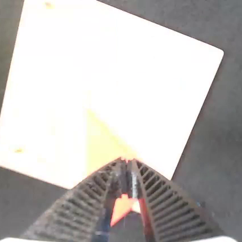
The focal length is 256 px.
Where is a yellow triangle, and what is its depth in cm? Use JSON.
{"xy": [103, 141], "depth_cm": 18.3}
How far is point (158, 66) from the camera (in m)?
0.170
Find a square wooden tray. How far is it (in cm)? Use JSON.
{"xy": [106, 84], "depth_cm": 17.3}
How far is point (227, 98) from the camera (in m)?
0.178
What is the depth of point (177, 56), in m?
0.168
